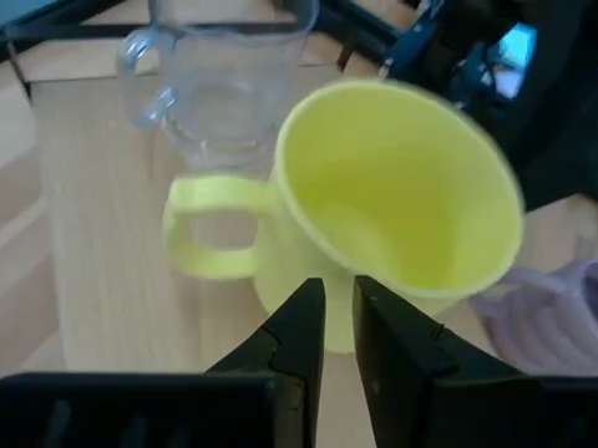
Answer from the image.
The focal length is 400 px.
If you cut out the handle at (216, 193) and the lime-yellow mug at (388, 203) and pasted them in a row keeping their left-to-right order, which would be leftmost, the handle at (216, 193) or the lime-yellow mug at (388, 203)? the handle
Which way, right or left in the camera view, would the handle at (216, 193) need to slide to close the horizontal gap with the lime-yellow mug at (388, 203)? right
